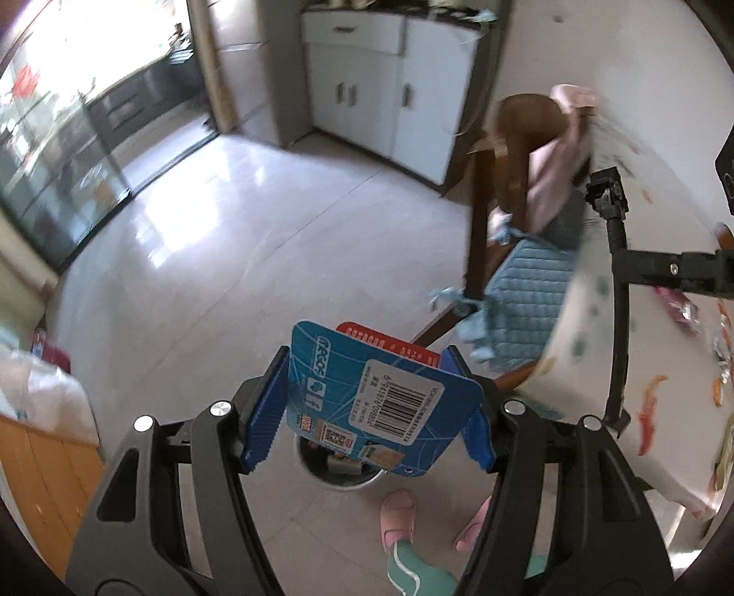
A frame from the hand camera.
[request] From the round metal trash bin located at (349,472), how far is the spot at pixel (358,44)? (Use "None" if it's out of view.)
[reply] 158 cm
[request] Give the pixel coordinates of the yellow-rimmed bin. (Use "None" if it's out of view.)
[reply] None
[request] Tell me the distance from the camera to the blue card package. (Use "None" if it's out of view.)
[reply] 8 cm
